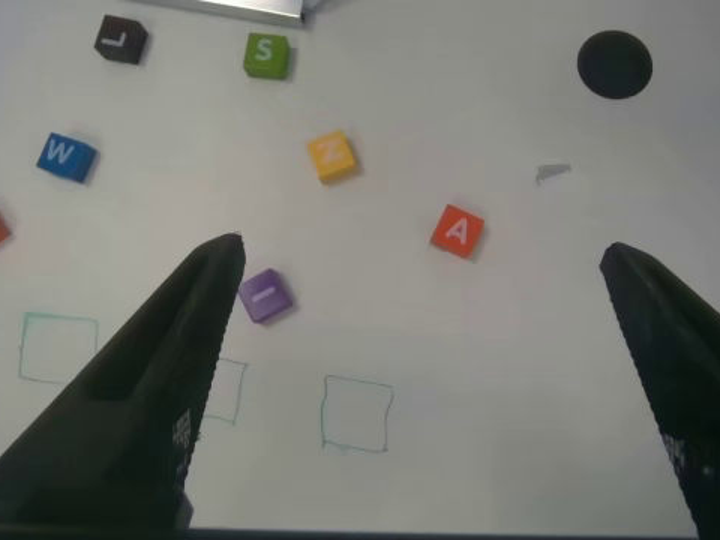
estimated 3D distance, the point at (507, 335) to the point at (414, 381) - 76 mm.
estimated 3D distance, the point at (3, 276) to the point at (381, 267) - 291 mm.
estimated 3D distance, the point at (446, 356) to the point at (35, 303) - 314 mm.
